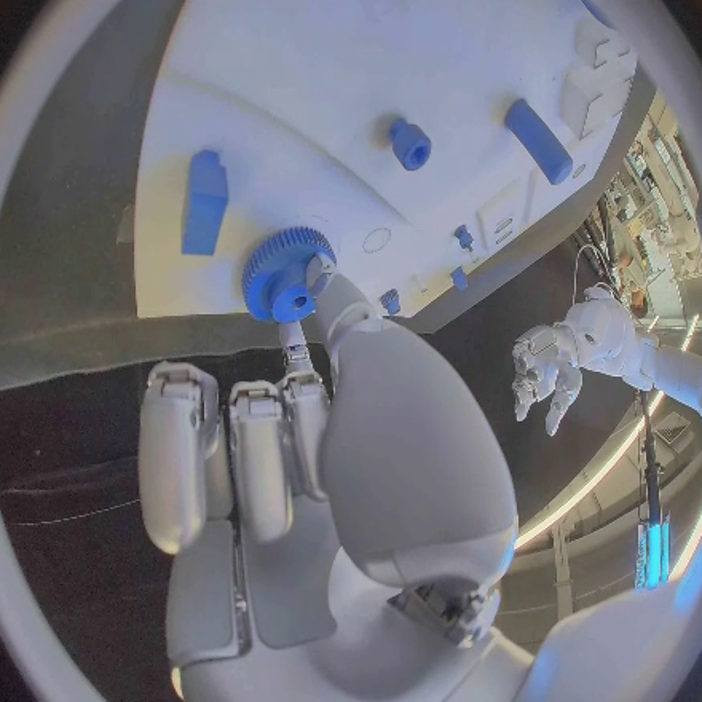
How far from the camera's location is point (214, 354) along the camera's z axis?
7.24 inches

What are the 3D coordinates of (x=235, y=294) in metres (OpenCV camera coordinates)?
(-0.076, -0.030, 0.128)

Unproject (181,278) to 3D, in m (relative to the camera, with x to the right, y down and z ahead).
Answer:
(-0.092, -0.032, 0.093)

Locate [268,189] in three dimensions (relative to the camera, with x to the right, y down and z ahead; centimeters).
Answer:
(-3.6, -5.7, 8.1)

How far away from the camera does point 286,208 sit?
0.309 feet

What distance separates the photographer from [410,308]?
0.343 metres

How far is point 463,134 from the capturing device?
75 millimetres

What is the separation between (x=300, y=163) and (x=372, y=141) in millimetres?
31

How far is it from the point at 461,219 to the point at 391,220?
0.276 feet

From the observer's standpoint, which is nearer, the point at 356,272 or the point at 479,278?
the point at 356,272

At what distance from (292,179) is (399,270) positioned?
14.7 centimetres

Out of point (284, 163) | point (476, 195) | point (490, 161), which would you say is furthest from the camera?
point (476, 195)

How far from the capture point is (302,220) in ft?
0.348

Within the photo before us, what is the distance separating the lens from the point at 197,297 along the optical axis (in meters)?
0.111

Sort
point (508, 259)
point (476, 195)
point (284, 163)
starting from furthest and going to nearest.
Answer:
point (508, 259) > point (476, 195) > point (284, 163)

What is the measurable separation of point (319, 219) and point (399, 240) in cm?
7.7

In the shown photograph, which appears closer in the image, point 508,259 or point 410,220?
point 410,220

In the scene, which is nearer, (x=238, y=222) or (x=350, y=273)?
(x=238, y=222)

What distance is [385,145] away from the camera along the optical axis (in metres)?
0.072

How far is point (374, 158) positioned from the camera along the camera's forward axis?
3.01 inches

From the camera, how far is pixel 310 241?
4.34 inches

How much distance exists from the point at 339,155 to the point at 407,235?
0.104 m
